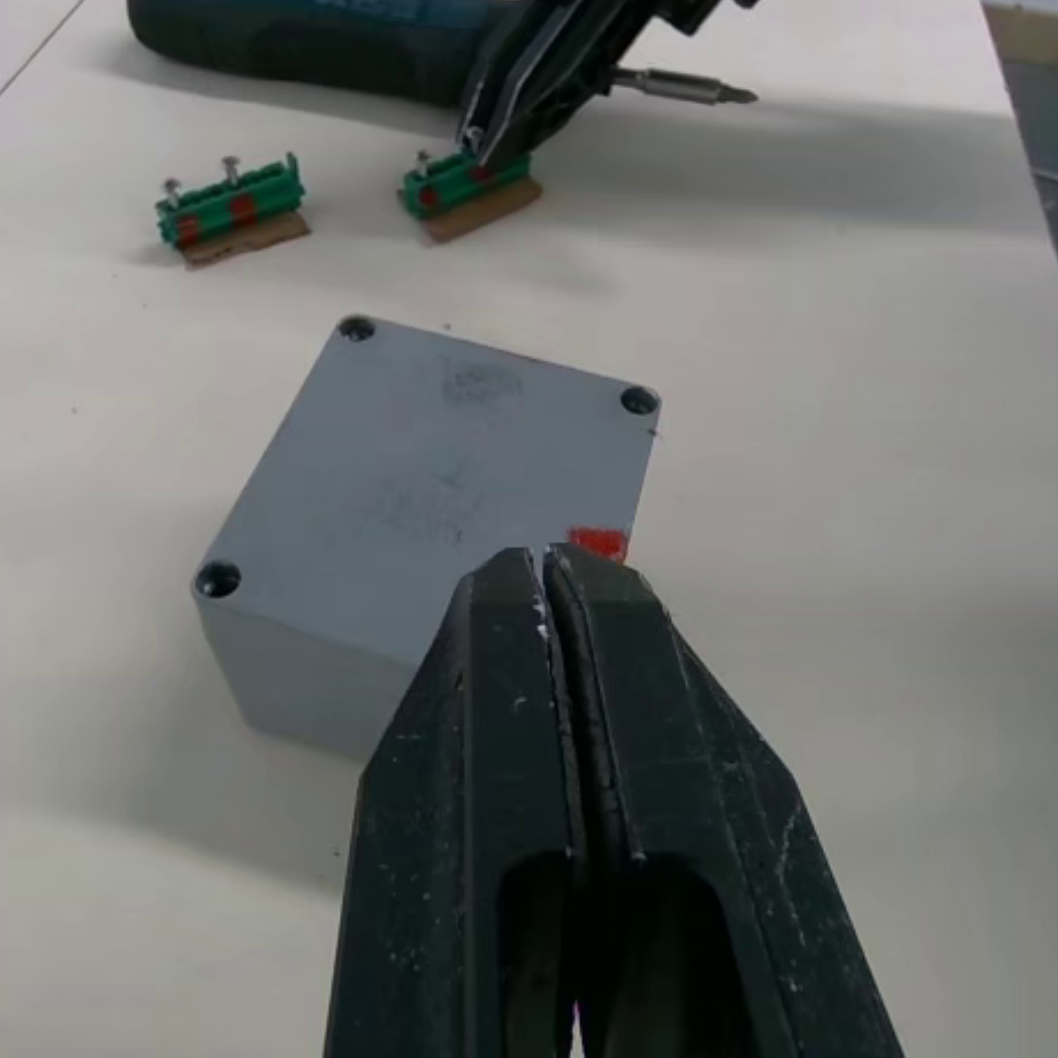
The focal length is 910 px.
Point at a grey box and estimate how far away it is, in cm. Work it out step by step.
Position in the image: (428, 454)
Endpoints: (306, 741), (523, 359)
Size in the image = √((523 - 306)² + (741 - 359)²) = 439 px
True size ≈ 9.4 cm
Distance = focal length · true size / size in the image = 910 · 9.4 / 439 = 19.5 cm
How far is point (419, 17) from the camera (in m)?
0.314
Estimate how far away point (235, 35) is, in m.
0.338
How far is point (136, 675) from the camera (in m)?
0.209
